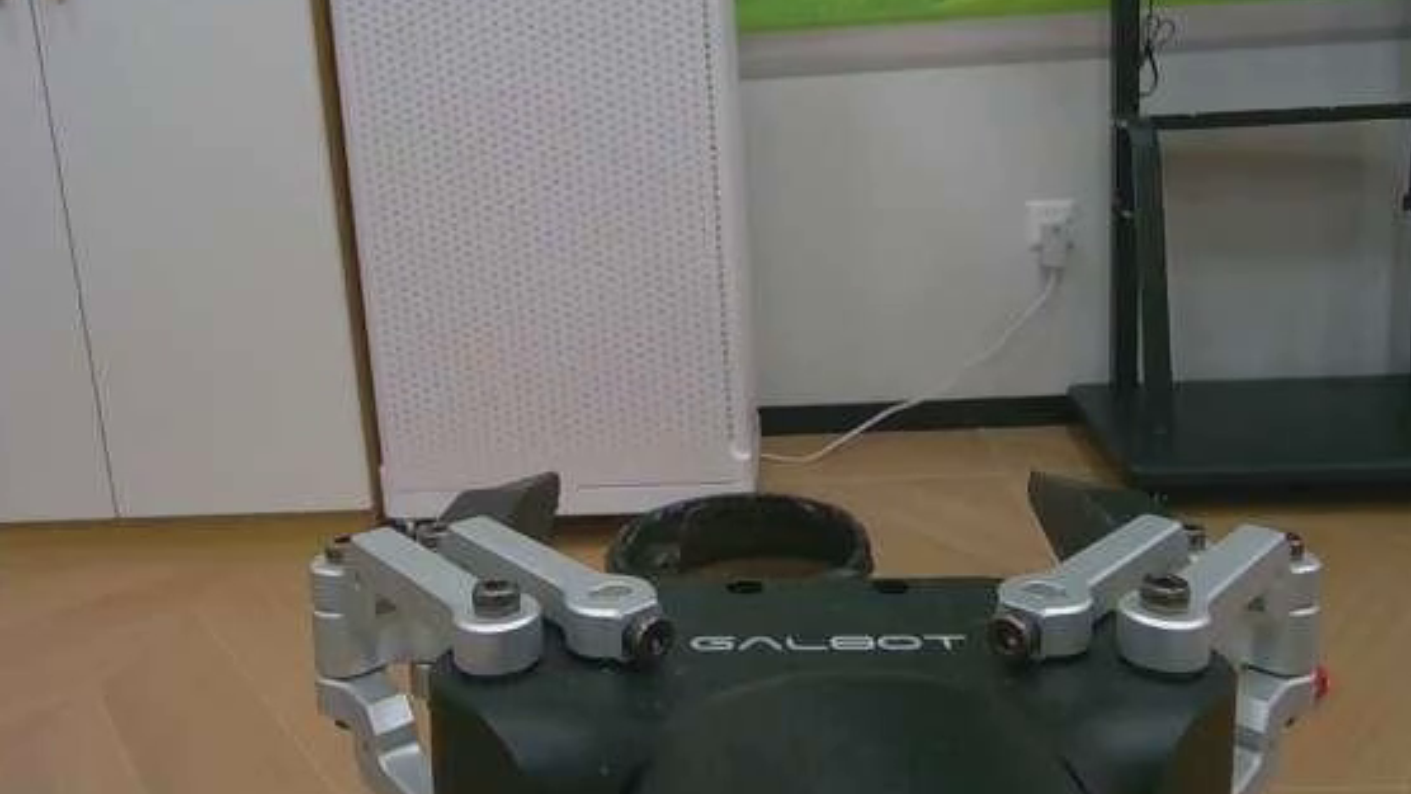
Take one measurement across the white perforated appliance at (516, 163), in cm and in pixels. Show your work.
Real size: about 55.4 cm
Edges: (352, 177), (739, 146)
Apparent size = sqrt((739 - 352)^2 + (177 - 146)^2) = 388 px
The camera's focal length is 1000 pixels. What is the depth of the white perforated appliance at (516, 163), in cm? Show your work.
Distance = focal length * real size / apparent size = 1000 * 55.4 / 388 = 142.8 cm
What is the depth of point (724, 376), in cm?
143.7
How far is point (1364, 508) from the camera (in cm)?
147.5
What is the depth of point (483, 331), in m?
1.445
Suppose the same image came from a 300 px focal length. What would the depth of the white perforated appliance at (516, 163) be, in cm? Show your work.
Distance = focal length * real size / apparent size = 300 * 55.4 / 388 = 42.8 cm
